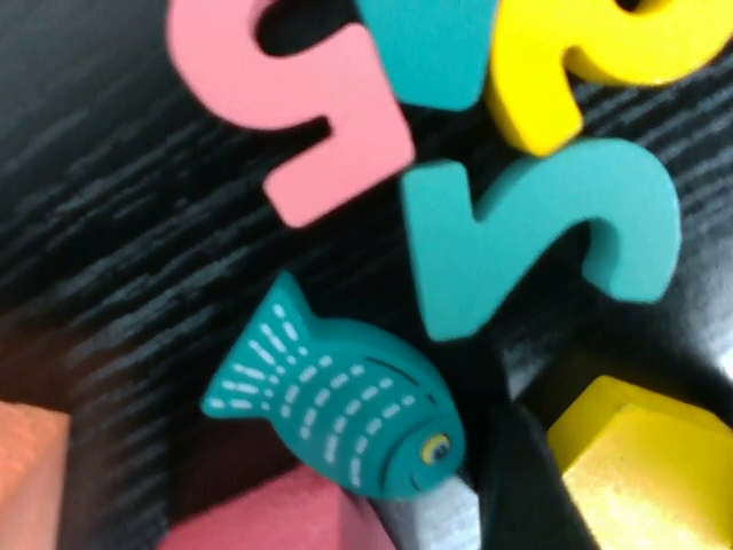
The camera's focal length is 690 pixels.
**Question:** Find a teal fish. Give the pixel, then the depth in centimetres. Not visible? Then just say "not visible".
**Answer:** 345,406, 10.4 centimeters

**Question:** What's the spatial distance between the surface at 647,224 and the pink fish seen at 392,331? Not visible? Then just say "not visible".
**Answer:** not visible

**Question:** camera to the surface at 221,477 distance pls
**Answer:** That's 11.8 centimeters.

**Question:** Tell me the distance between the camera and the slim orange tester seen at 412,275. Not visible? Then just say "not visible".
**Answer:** not visible

